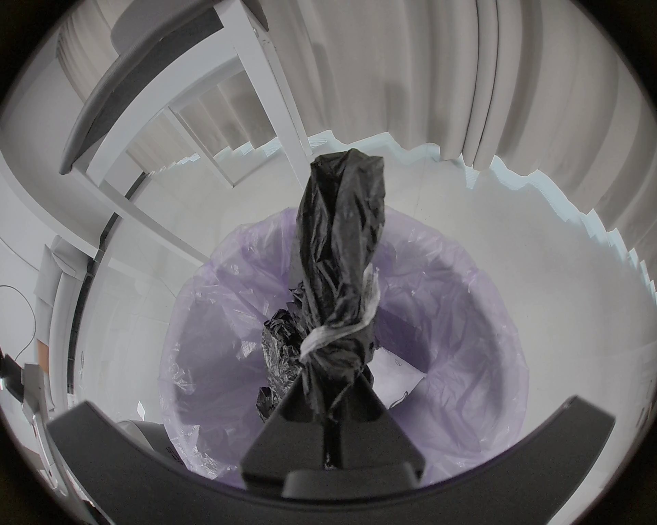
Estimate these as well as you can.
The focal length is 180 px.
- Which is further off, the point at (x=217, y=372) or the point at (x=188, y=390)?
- the point at (x=217, y=372)
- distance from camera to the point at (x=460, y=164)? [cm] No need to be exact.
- 41 centimetres
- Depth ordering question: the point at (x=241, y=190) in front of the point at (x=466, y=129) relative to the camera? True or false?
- false
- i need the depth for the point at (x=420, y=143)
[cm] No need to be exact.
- 43 centimetres
